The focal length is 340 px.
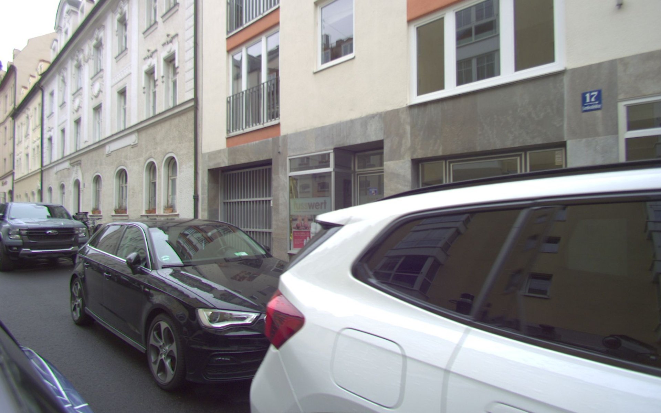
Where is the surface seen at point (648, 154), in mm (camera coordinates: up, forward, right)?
(172, 1191, 1122)

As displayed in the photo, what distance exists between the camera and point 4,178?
128 ft

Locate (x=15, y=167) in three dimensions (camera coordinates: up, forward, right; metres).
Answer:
(3.72, 34.51, -31.15)

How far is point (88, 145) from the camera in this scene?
18.2m

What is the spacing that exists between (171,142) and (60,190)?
1602cm

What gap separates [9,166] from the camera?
37516 mm

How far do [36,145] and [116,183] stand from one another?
60.3 feet

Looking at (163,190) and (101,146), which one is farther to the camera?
(101,146)

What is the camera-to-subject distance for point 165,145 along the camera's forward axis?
1201 centimetres

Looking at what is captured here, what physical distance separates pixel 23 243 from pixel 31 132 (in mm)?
27419

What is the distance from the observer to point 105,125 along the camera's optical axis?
16264mm

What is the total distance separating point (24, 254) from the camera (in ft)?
29.0

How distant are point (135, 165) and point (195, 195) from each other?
17.4 feet

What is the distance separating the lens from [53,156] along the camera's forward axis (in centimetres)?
2341

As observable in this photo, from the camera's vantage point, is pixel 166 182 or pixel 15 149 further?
pixel 15 149

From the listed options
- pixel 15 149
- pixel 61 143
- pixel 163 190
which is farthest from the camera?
pixel 15 149

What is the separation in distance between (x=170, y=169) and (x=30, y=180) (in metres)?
25.3

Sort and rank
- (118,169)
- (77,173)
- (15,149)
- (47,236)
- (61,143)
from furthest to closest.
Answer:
(15,149) > (61,143) > (77,173) > (118,169) > (47,236)

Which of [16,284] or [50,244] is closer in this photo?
[16,284]

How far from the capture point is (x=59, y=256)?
30.4 ft

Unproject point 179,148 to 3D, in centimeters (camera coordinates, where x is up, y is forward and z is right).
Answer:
(182, 1129, -478)

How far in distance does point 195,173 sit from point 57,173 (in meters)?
18.5

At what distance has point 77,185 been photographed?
20.1 meters
